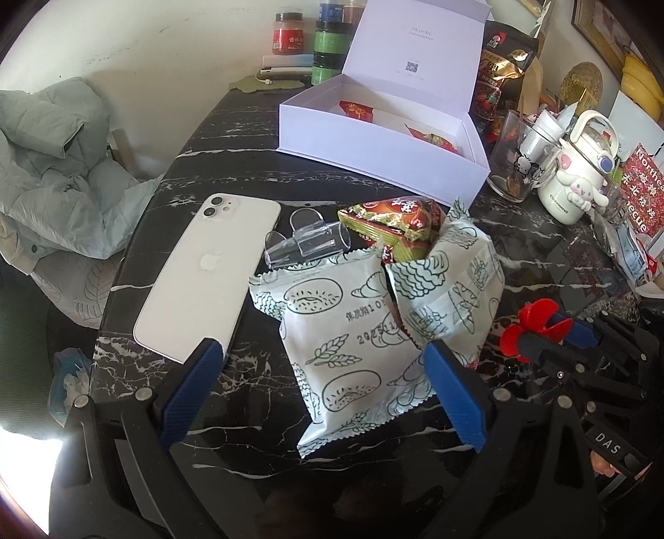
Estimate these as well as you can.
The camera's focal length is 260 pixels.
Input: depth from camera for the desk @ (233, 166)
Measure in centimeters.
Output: 24.8 centimeters
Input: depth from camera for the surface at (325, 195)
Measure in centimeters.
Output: 22.9 centimeters
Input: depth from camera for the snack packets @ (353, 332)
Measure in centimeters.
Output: 10.9 centimeters
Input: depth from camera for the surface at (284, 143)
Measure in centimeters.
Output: 25.9 centimeters
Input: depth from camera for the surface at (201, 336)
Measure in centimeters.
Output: 13.8 centimeters
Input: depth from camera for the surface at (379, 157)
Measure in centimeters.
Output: 23.2 centimeters
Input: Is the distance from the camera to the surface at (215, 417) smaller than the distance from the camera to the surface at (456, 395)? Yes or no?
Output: no
